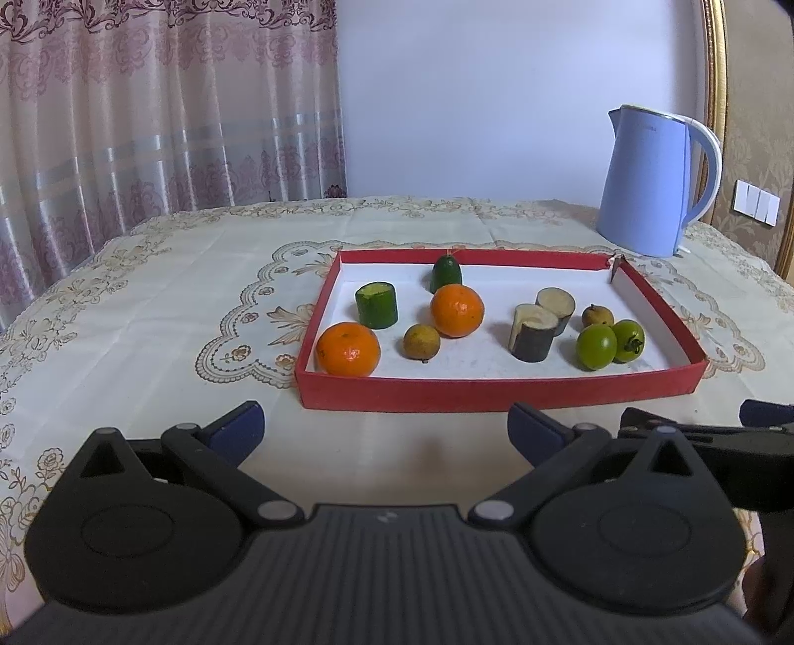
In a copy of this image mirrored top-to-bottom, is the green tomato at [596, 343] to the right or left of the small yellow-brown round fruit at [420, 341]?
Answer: Right
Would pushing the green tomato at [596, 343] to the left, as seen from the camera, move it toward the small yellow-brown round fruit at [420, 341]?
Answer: Yes
